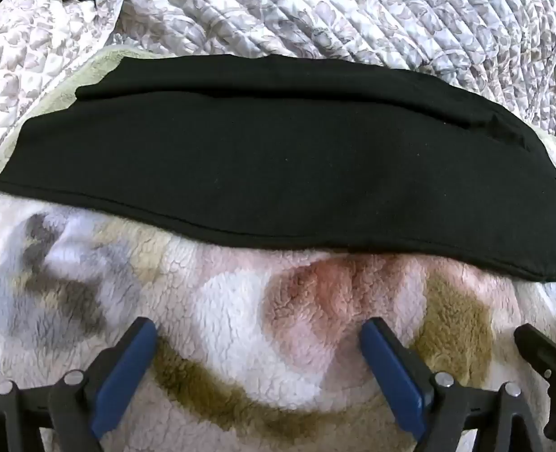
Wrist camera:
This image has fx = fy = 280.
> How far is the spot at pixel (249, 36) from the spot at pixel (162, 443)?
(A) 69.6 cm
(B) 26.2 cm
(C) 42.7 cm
(C) 42.7 cm
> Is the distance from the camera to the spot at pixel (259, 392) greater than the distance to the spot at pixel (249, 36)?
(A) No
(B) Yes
(A) No
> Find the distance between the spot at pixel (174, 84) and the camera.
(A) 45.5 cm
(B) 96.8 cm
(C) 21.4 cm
(C) 21.4 cm
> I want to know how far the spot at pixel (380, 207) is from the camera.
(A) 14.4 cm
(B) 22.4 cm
(A) 14.4 cm
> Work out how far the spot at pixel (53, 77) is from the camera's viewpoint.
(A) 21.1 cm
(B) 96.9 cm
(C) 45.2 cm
(A) 21.1 cm
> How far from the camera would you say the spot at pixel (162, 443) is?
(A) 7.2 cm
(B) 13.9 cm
(A) 7.2 cm
